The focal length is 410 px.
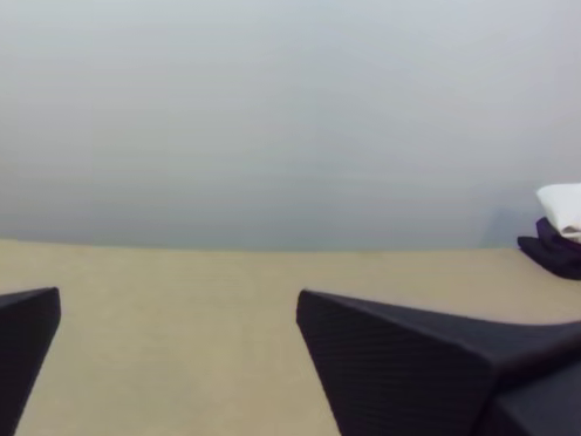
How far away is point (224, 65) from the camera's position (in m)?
0.62

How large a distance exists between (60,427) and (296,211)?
0.58 m

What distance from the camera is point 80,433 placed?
7.54 inches

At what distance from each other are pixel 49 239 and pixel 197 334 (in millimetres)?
450

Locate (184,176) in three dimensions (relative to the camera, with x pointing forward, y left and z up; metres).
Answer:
(0.656, 0.176, 0.070)

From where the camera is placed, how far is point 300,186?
72.5 centimetres

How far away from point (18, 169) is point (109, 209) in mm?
177

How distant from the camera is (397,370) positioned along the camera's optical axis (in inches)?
2.83

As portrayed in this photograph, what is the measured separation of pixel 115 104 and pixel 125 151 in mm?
80

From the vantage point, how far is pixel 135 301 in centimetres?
34.9

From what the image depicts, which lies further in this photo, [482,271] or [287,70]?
[287,70]

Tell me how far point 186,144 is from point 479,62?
0.65 m

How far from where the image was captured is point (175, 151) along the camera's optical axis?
0.64 meters

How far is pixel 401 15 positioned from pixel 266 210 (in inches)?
17.92

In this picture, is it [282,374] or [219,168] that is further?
[219,168]

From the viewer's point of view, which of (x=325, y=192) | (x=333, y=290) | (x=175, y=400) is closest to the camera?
(x=175, y=400)

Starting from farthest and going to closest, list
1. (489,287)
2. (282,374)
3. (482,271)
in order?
(482,271) > (489,287) > (282,374)

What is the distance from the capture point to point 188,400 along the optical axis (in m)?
0.25

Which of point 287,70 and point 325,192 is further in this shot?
point 325,192

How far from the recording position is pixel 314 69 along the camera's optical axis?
67.1cm

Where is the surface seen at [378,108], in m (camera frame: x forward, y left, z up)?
(0.730, -0.173, 0.198)

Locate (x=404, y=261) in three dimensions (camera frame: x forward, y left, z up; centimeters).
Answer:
(55.5, -16.4, -6.1)

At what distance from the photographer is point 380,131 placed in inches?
29.26
